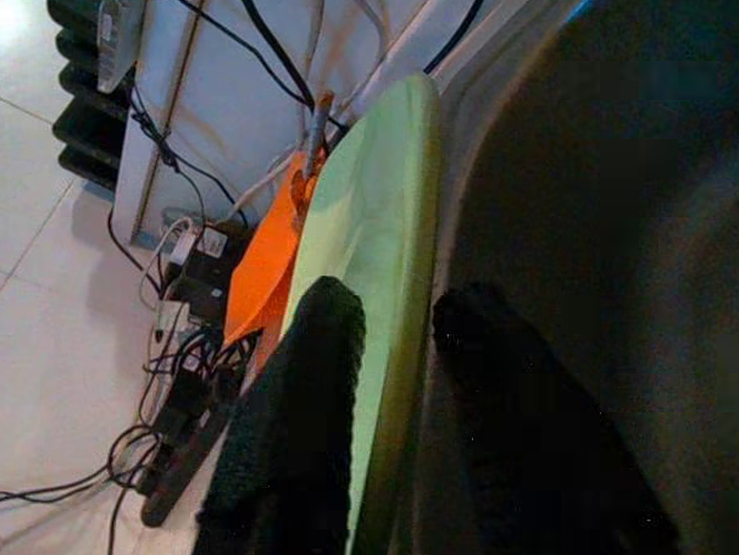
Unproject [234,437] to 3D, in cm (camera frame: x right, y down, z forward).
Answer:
(-1.8, 2.1, 6.6)

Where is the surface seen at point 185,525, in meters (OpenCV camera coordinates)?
(-0.216, 0.291, 0.583)

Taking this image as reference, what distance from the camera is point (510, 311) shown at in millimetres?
88

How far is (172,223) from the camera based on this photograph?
770mm

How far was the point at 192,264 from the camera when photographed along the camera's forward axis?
0.68 metres

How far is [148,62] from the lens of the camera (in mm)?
456

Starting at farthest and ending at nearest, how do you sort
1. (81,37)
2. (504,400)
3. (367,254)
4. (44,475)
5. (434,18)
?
(44,475)
(81,37)
(434,18)
(367,254)
(504,400)

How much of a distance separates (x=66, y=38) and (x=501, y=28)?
514 millimetres

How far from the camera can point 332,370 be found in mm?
73

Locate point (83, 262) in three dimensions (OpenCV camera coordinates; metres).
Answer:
(-0.469, -0.024, 0.804)

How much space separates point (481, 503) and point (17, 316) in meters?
0.88

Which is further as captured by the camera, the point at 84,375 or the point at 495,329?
the point at 84,375

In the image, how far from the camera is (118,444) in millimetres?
746

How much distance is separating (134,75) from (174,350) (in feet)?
1.52

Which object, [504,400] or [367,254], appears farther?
[367,254]

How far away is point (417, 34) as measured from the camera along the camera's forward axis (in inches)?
15.31

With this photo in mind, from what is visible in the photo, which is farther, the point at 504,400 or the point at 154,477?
the point at 154,477

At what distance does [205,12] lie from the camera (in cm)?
40.4

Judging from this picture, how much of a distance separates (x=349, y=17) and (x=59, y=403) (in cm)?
68.4

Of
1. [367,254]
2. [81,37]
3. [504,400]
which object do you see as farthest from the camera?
[81,37]

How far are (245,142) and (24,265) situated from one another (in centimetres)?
48.8

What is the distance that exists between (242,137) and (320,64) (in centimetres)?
14.8

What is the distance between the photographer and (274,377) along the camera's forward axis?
7.0 cm
